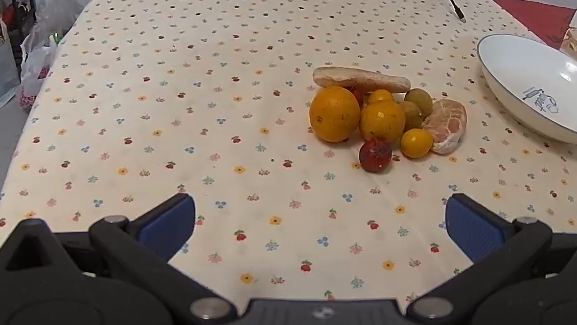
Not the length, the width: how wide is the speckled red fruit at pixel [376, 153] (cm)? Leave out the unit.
2.5
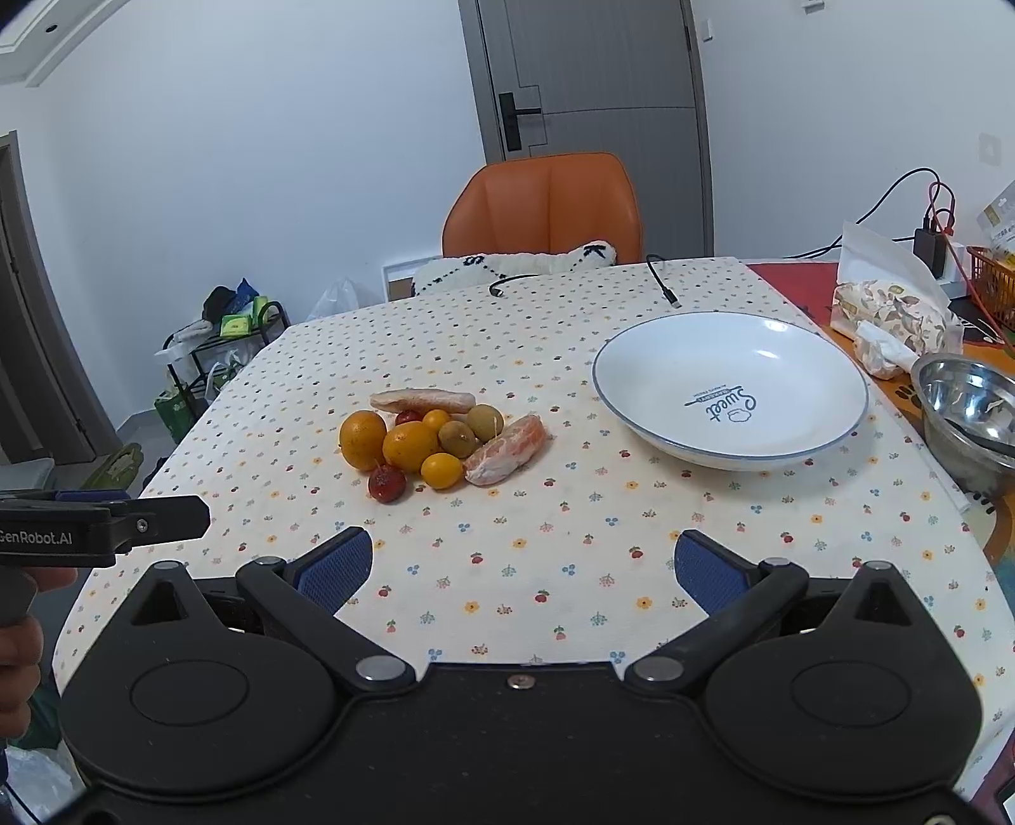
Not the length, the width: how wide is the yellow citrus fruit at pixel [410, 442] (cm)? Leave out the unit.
3.6
